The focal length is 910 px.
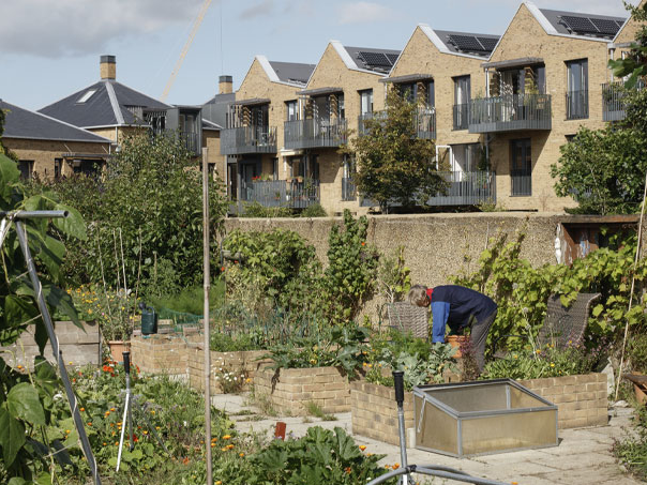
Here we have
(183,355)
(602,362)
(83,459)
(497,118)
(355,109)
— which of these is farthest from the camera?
(355,109)

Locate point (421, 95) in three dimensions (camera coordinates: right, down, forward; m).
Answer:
(4.41, -6.60, 40.86)

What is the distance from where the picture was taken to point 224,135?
167ft

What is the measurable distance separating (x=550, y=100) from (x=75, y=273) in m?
23.0

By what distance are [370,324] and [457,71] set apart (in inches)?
1063

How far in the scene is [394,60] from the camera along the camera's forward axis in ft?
157

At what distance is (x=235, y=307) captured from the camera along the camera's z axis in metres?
14.1

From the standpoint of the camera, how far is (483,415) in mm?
8174

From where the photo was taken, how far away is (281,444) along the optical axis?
259 inches

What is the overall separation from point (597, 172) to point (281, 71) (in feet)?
98.4

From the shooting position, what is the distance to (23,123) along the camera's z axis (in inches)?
1768

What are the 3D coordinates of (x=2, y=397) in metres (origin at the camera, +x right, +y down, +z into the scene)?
(-1.14, 0.55, 3.19)

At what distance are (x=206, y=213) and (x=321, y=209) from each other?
124 ft

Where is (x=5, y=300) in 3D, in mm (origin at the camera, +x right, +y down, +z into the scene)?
(-1170, 213, 3329)

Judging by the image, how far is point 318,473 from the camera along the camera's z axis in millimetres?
6197

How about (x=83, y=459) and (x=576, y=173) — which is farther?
(x=576, y=173)

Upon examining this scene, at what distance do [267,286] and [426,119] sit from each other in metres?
25.8

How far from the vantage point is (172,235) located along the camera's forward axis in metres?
17.7

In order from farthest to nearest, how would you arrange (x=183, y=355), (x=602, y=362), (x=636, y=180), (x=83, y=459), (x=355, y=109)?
(x=355, y=109) > (x=636, y=180) > (x=183, y=355) > (x=602, y=362) > (x=83, y=459)

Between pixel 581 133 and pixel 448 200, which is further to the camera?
pixel 448 200

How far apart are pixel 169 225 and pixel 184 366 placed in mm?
5158

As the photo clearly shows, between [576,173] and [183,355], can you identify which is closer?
[183,355]

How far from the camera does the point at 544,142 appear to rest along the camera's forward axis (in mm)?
36195
